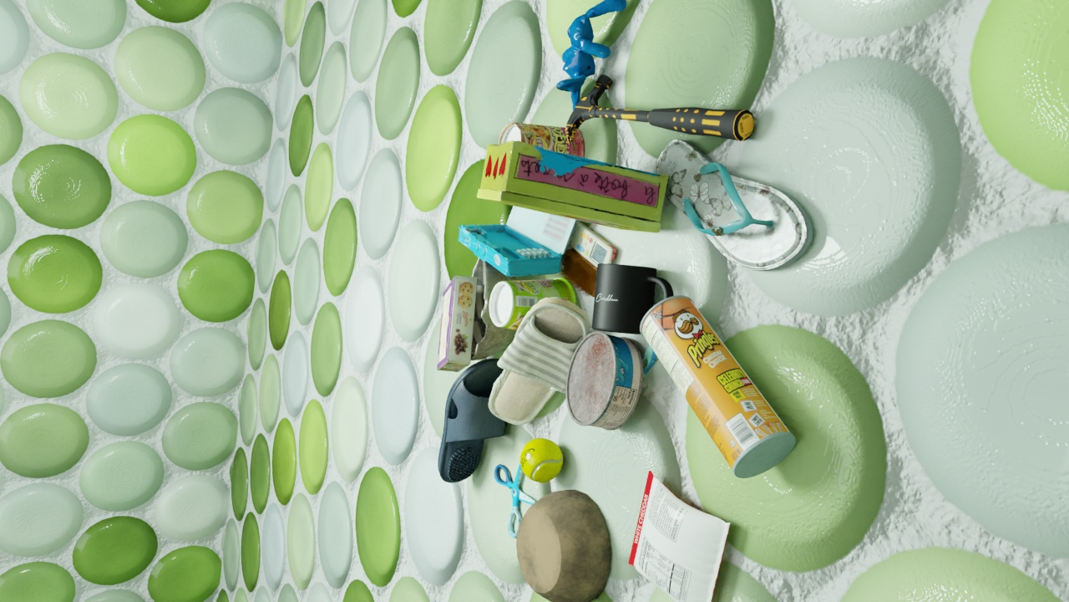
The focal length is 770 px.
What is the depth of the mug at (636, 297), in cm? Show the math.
Edges: (593, 295), (673, 295)
Actual size ≈ 10.4 cm
Apparent size = 673 − 593 = 80 px
Distance from the camera = focal length × actual size / apparent size = 770 × 10.4 / 80 = 100.1 cm
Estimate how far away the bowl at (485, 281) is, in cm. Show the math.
Edges: (482, 259), (482, 359)
Actual size ≈ 16.6 cm
Apparent size = 359 − 259 = 100 px
Distance from the camera = focal length × actual size / apparent size = 770 × 16.6 / 100 = 127.8 cm
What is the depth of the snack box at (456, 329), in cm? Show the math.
Edges: (461, 276), (453, 371)
Actual size ≈ 16.0 cm
Apparent size = √((461 − 453)² + (371 − 276)²) = 95 px
Distance from the camera = focal length × actual size / apparent size = 770 × 16.0 / 95 = 129.7 cm
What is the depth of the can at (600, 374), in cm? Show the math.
Edges: (605, 333), (605, 429)
Actual size ≈ 13.1 cm
Apparent size = 429 − 333 = 96 px
Distance from the camera = focal length × actual size / apparent size = 770 × 13.1 / 96 = 105.1 cm
